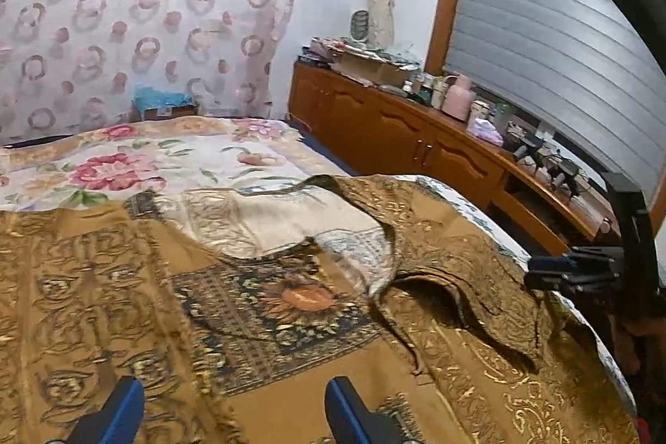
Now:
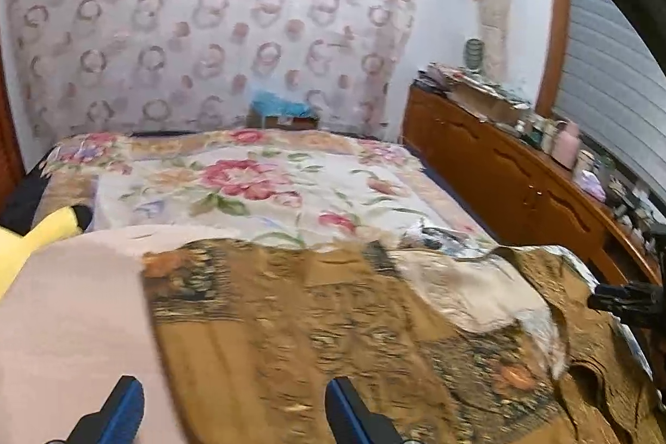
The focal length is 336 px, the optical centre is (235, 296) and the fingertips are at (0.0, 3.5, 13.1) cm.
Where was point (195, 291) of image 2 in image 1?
out of view
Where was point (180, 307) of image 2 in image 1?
out of view
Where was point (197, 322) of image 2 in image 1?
out of view
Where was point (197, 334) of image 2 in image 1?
out of view
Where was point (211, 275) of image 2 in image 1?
out of view
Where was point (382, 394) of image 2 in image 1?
[102, 327]
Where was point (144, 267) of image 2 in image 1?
out of view
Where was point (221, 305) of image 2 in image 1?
out of view
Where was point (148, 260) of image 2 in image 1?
out of view
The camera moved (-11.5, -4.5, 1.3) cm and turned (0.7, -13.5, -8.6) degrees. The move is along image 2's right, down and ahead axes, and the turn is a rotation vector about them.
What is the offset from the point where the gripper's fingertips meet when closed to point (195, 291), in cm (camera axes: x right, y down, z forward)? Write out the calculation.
Same point in image 1: out of view, so can't triangulate
Depth by eye ≈ 16.3 cm
Right of the camera = (x - centre x) * depth / focal length = (195 - 235) * 16.3 / 336 = -1.9 cm
Down from the camera = (y - centre y) * depth / focal length = (291 - 296) * 16.3 / 336 = -0.2 cm
From the fingertips = (right, down, depth) - fingertips = (-1.9, -0.2, 16.3) - (0.0, 3.5, 13.1) = (-1.9, -3.7, 3.2) cm
Between the fingers? no
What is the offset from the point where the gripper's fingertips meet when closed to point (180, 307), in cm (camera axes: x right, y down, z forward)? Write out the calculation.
Same point in image 1: out of view, so can't triangulate
Depth by eye ≈ 15.6 cm
Right of the camera = (x - centre x) * depth / focal length = (180 - 235) * 15.6 / 336 = -2.6 cm
Down from the camera = (y - centre y) * depth / focal length = (307 - 296) * 15.6 / 336 = 0.5 cm
From the fingertips = (right, down, depth) - fingertips = (-2.6, 0.5, 15.6) - (0.0, 3.5, 13.1) = (-2.6, -3.0, 2.5) cm
Between the fingers? no
